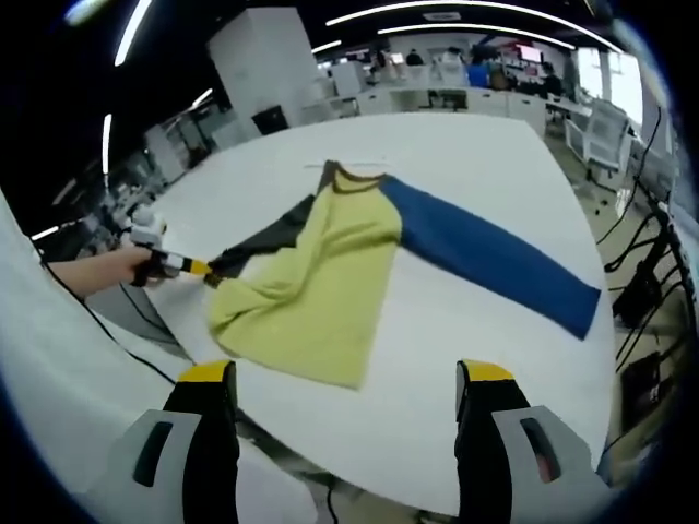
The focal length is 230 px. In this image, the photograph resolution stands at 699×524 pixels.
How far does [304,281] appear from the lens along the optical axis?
1.071 ft

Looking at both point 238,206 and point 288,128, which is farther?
point 288,128

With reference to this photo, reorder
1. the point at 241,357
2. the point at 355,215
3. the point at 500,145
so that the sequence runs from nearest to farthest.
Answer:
the point at 241,357, the point at 355,215, the point at 500,145

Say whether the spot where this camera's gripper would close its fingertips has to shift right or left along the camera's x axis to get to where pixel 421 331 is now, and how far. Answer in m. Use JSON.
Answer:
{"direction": "right", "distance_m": 0.070}

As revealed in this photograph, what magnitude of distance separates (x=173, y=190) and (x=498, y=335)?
2.02 m

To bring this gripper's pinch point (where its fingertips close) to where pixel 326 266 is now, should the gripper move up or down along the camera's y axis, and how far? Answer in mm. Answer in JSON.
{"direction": "up", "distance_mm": 50}

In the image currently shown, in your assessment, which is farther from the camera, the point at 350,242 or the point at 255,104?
the point at 255,104

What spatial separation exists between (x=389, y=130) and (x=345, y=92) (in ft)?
6.41

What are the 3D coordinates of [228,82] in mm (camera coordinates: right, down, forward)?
(-1713, -2640, 2277)

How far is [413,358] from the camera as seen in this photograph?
216 millimetres

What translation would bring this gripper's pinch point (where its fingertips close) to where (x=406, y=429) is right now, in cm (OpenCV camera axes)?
(4.5, 9.9, 4.1)

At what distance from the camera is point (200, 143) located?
4.10 metres

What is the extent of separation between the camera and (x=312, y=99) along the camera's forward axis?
2.26m

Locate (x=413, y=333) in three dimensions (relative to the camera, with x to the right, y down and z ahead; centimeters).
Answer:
(7.2, 7.6, 23.5)

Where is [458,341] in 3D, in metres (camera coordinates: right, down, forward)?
(0.117, 0.082, 0.213)

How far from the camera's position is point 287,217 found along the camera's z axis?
454 mm

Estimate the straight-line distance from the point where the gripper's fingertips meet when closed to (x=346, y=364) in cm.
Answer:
11.6

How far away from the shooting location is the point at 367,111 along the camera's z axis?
209.7cm

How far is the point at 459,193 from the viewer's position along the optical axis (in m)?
0.38

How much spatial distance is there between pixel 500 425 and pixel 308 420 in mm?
203

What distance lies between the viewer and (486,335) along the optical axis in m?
0.21

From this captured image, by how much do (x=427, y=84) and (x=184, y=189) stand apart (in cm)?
228.3

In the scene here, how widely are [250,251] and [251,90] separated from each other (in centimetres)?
325.6

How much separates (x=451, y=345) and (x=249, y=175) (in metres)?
0.87

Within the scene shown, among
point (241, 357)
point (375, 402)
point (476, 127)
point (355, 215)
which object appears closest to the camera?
point (375, 402)

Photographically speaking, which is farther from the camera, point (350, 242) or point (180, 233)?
point (180, 233)

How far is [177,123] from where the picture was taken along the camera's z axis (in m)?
3.52
